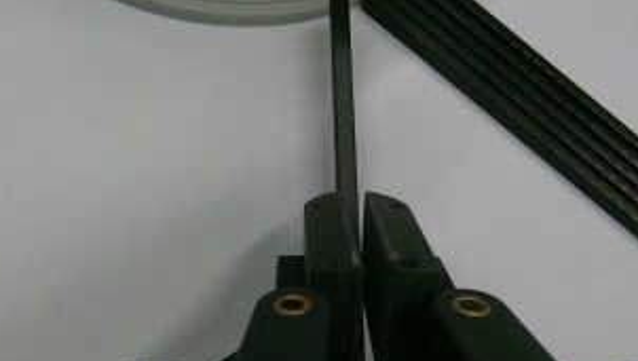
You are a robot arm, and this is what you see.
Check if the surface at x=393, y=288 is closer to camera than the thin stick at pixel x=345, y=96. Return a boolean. True
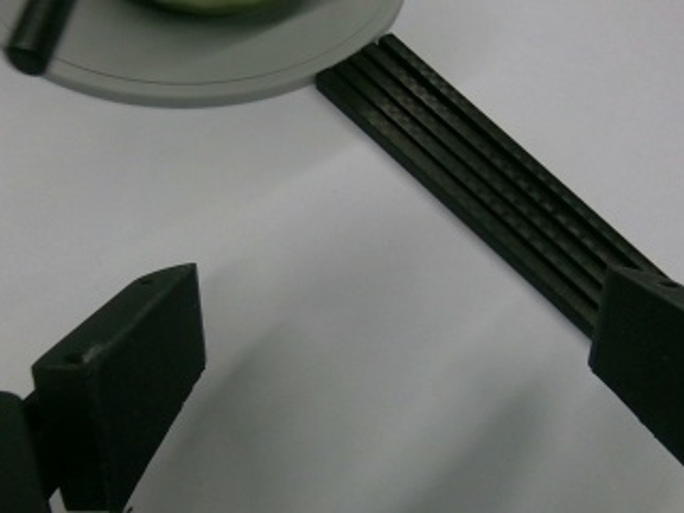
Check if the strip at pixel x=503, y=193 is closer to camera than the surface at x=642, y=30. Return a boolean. True
